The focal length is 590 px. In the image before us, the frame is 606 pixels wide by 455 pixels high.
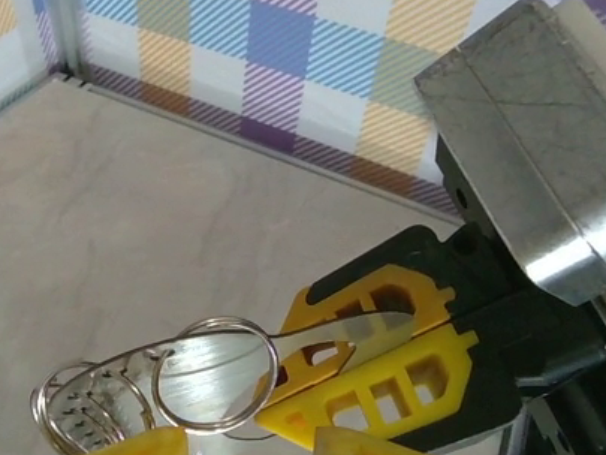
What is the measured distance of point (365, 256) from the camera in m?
0.16

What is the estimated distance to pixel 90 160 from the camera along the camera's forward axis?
2.393 ft

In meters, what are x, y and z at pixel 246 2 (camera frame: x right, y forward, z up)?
(-0.073, 0.746, 0.286)

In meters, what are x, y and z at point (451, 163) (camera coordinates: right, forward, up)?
(0.041, 0.168, 0.018)

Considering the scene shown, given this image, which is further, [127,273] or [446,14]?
[446,14]

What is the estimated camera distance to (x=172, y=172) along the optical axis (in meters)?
0.73

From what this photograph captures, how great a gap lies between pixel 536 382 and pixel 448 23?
60.4 cm

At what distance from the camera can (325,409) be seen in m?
0.15

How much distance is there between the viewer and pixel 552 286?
0.09m

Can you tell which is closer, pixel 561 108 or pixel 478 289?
pixel 561 108

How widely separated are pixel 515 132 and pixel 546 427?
0.12 metres

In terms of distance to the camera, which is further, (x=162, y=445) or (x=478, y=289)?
(x=478, y=289)

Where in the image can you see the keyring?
(202,377)

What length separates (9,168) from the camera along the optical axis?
70.1cm

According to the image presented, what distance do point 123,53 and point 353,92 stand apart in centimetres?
36.4

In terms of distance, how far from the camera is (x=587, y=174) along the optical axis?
82 mm

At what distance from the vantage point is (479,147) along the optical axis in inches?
3.58

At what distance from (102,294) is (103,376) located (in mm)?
482
